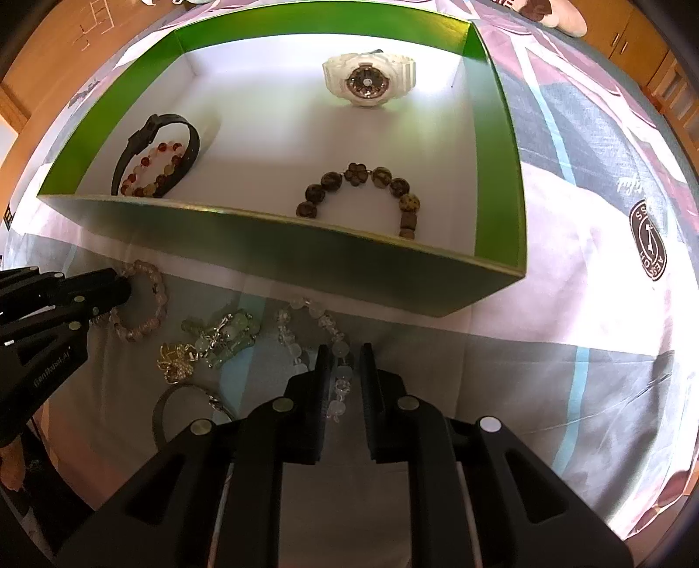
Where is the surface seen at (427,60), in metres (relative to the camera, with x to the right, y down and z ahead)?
(0.067, -0.184, 0.156)

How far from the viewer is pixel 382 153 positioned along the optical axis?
0.156 m

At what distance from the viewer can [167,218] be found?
0.079 m

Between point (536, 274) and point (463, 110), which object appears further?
point (463, 110)

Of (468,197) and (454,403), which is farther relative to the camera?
(468,197)

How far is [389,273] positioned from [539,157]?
190mm

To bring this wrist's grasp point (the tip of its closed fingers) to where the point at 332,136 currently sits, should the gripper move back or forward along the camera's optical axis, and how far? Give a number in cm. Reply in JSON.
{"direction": "forward", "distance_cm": 3.1}

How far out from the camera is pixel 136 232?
110 mm

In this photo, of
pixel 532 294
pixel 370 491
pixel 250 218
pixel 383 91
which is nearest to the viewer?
pixel 250 218

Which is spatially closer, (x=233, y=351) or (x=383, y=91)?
(x=233, y=351)

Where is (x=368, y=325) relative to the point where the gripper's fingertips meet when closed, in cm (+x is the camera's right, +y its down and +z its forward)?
(1.0, -1.7, 0.2)

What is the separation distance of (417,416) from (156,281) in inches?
6.36

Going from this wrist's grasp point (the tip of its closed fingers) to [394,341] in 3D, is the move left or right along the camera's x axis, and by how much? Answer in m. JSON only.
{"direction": "right", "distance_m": 0.023}

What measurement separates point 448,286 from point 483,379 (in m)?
0.074

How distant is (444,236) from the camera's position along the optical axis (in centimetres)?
14.0

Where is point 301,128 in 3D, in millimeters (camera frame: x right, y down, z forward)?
(-30, -110, 164)

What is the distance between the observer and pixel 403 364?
12.5 cm

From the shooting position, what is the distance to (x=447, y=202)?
0.146 metres

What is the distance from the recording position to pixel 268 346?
0.424 ft

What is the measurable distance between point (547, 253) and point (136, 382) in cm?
27.5

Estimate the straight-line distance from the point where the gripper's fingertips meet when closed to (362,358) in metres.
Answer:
0.020

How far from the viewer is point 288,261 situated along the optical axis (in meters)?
0.097

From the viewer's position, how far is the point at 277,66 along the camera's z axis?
0.614ft

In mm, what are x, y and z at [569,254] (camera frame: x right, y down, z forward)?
(154, -21, 136)

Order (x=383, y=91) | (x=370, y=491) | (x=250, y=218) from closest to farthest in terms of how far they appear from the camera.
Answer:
(x=250, y=218) < (x=370, y=491) < (x=383, y=91)

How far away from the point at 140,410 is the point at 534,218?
0.285 meters

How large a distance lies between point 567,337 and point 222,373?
0.670 ft
